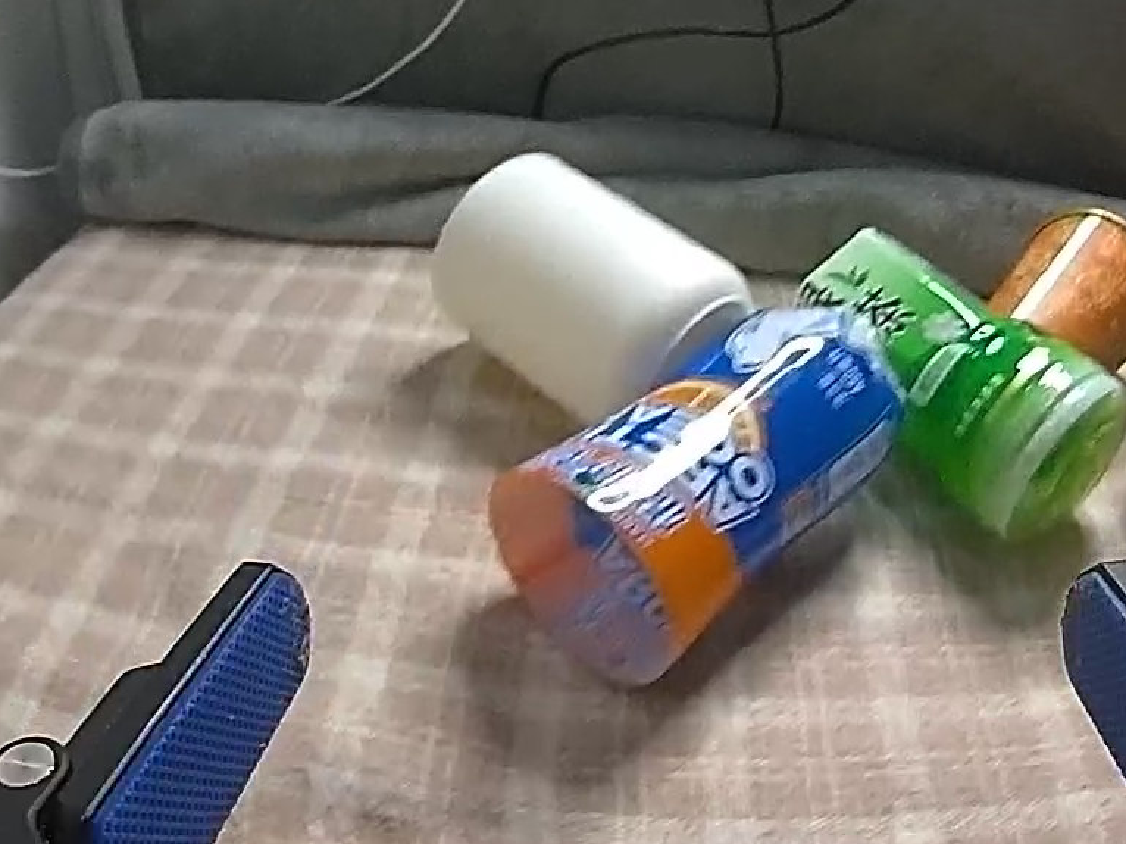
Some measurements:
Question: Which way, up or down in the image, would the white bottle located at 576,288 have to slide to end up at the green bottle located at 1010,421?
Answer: Down.

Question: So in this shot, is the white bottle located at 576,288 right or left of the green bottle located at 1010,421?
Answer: Left.

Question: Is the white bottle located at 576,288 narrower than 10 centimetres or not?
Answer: Yes.

